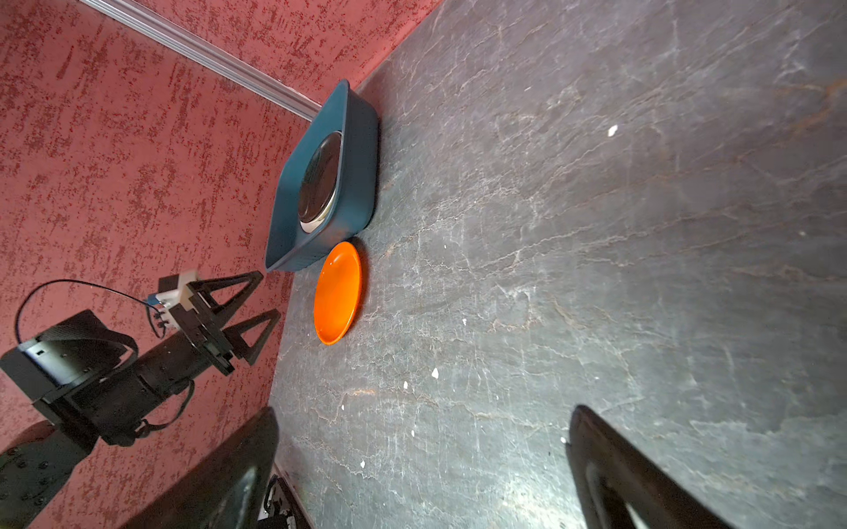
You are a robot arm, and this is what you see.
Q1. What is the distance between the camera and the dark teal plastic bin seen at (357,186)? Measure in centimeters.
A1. 42.4

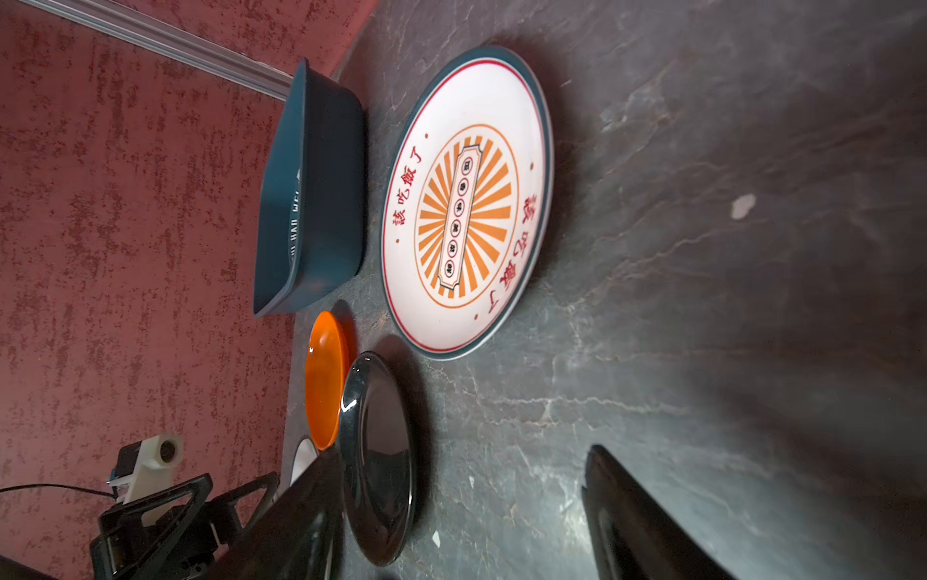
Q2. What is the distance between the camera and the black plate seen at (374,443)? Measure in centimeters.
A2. 29.2

